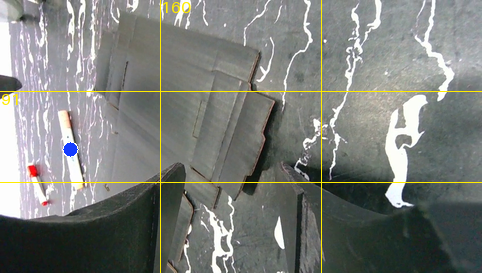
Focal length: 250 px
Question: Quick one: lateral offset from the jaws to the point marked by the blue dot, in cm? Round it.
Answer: 24 left

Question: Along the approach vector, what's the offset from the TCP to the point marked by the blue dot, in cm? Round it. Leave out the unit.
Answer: 14

